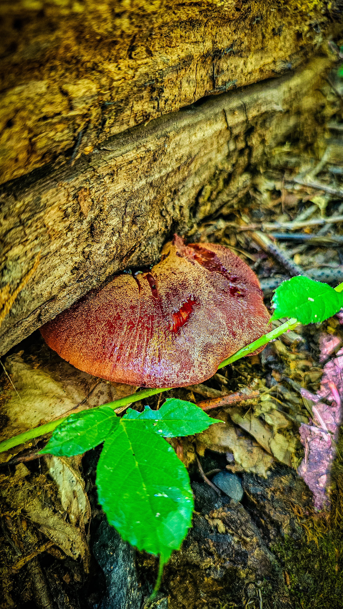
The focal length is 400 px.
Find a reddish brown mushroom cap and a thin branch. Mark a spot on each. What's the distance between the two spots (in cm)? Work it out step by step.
Reddish brown mushroom cap: at (165, 319), depth ≈ 21.8 cm
Thin branch: at (206, 478), depth ≈ 22.9 cm
Difference across the image ≈ 9.5 cm
Depth difference = 22.9 − 21.8 = 1.1 cm
Total distance = √(difference across the image² + depth difference²) = √(9.5² + 1.1²) = 9.6 cm
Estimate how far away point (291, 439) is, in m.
0.240
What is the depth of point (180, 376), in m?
0.200
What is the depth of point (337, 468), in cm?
22.4
